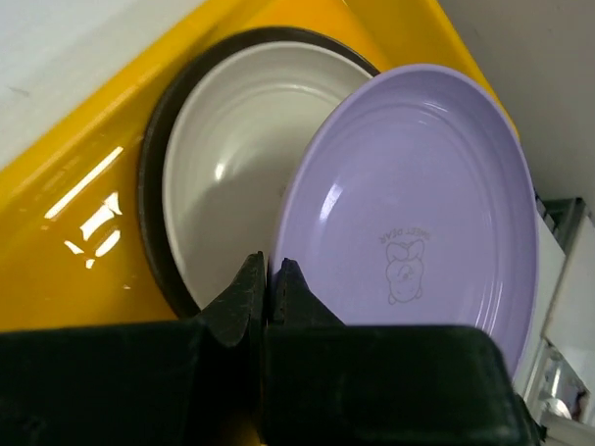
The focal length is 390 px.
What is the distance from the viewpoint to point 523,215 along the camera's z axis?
0.21 m

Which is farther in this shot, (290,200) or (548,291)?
(548,291)

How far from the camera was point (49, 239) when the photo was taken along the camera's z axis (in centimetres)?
19.3

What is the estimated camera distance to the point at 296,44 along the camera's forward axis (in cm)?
22.9

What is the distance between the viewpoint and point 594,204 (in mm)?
521

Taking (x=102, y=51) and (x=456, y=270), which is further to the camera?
(x=102, y=51)

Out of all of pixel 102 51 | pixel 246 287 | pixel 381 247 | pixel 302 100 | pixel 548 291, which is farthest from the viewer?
pixel 548 291

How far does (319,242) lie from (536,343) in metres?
0.41

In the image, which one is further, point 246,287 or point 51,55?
point 51,55

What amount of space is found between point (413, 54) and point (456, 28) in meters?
0.15

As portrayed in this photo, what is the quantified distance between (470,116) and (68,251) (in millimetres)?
213

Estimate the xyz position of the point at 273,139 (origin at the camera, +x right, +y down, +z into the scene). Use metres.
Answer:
(-0.015, -0.053, 0.242)

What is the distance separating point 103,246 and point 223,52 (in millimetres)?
123

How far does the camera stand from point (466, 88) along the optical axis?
172 mm

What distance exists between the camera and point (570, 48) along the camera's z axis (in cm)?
39.0

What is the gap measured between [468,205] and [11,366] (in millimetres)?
202

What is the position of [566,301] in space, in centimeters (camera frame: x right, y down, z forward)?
(34.3, 10.0, 48.5)

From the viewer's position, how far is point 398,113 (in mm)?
170

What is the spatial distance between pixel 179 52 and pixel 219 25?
3.4 cm

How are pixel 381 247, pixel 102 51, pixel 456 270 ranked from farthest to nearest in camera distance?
1. pixel 102 51
2. pixel 456 270
3. pixel 381 247

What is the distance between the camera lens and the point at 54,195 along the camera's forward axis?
0.622 feet

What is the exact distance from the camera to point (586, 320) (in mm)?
511

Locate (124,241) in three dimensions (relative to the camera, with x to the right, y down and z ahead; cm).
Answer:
(-9.6, 1.0, 21.3)
